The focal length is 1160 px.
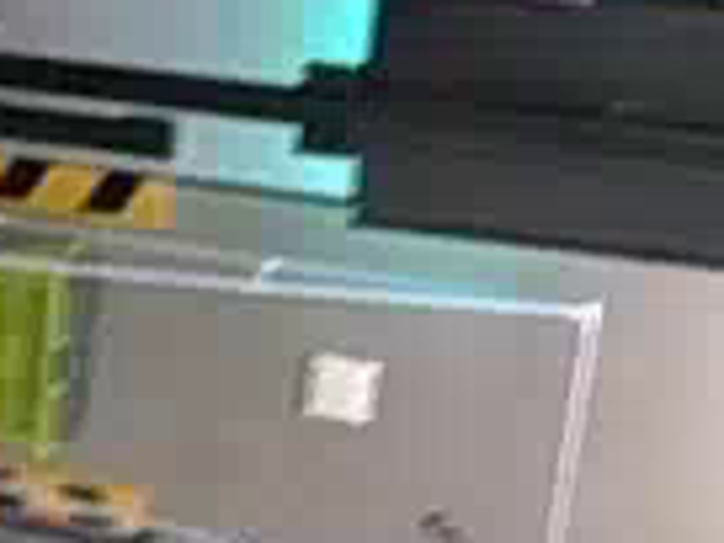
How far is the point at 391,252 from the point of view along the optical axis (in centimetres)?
219.2

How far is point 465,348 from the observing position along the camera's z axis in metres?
2.242

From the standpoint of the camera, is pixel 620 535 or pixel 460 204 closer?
pixel 460 204

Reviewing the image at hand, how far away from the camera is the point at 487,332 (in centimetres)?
223.3

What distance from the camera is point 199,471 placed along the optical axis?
2.332 meters

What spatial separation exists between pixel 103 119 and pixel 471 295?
81.4 cm

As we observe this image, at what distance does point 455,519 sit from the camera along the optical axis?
2.331m

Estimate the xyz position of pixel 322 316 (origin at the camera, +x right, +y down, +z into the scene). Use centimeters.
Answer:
(-8.3, 8.4, 224.1)

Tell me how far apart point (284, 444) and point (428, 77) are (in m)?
1.094

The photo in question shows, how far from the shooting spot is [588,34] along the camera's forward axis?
4.666 ft

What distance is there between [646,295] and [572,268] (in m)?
0.141

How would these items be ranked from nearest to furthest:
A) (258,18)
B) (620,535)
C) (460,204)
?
(460,204), (258,18), (620,535)

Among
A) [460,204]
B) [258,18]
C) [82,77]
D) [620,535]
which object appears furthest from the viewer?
[620,535]

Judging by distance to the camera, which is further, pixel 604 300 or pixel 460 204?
pixel 604 300

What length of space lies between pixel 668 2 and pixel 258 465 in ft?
4.173

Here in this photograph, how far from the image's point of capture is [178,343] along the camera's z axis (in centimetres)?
227.2

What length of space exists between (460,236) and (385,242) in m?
0.655

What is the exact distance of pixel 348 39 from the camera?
2.114 metres

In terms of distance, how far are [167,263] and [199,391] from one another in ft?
0.865

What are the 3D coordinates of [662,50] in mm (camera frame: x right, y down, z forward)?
(358, -269, 1418)

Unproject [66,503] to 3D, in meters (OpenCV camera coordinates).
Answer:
(-0.613, 0.476, 2.366)

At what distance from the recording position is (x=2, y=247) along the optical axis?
6.844 ft
